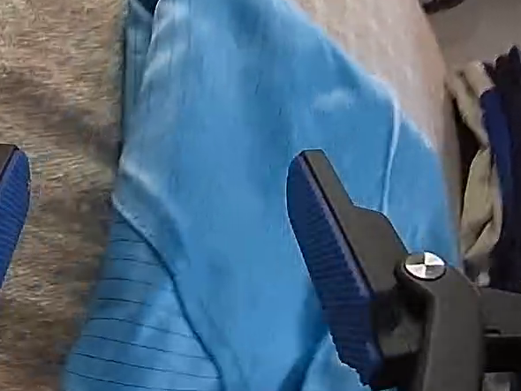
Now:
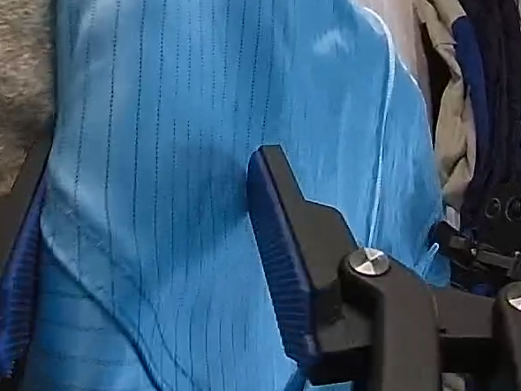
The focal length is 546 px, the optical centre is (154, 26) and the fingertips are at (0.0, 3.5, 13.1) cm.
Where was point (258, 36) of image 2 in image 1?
[270, 89]
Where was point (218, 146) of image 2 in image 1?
[244, 167]
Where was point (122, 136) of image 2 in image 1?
[169, 147]
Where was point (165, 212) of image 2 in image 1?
[198, 200]
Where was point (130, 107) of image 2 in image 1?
[175, 130]
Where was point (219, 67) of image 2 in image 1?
[239, 109]
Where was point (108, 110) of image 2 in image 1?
[161, 131]
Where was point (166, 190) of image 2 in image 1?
[199, 186]
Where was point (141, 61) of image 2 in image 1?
[184, 100]
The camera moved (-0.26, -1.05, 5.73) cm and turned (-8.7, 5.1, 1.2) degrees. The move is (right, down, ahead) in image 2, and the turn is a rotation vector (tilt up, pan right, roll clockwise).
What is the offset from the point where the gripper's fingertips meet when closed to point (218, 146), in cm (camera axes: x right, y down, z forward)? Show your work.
Same point in image 1: (244, 167)
Lens distortion: small
Without the rotation = (244, 167) rotated by (8.7, -5.1, -1.2) degrees = (195, 79)
Disparity in y = 79 - 146 = -67 px
Pixels from centre = 79 - 26 = 53 px
Depth = (focal length * move down - pixels from centre * move ahead) / disparity = (546 * (-1.05) - 53 * 5.73) / (-67) = (-573.3 - 303.69) / (-67) = -876.99 / (-67) = 13.1 cm
Right of the camera = (x - centre x) * depth / focal length = (218 - 154) * 13.1 / 546 = 1.5 cm
Down from the camera = (y - centre y) * depth / focal length = (146 - 26) * 13.1 / 546 = 2.9 cm
Offset = (right, down, depth) - fingertips = (1.5, 2.9, 13.1) - (0.0, 3.5, 13.1) = (1.5, -0.6, 0.0) cm
Between the fingers? yes
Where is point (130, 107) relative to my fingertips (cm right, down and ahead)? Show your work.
Same point in image 1: (175, 130)
Lens distortion: small
Without the rotation = (175, 130) rotated by (8.7, -5.1, -1.2) degrees = (128, 46)
Disparity in y = 46 - 107 = -61 px
Pixels from centre = 46 - 26 = 20 px
Depth = (focal length * move down - pixels from centre * move ahead) / disparity = (546 * (-1.05) - 20 * 5.73) / (-61) = (-573.3 - 114.6) / (-61) = -687.9 / (-61) = 11.3 cm
Right of the camera = (x - centre x) * depth / focal length = (130 - 154) * 11.3 / 546 = -0.5 cm
Down from the camera = (y - centre y) * depth / focal length = (107 - 26) * 11.3 / 546 = 1.7 cm
Offset = (right, down, depth) - fingertips = (-0.5, 1.7, 11.3) - (0.0, 3.5, 13.1) = (-0.5, -1.8, -1.8) cm
Between the fingers? no
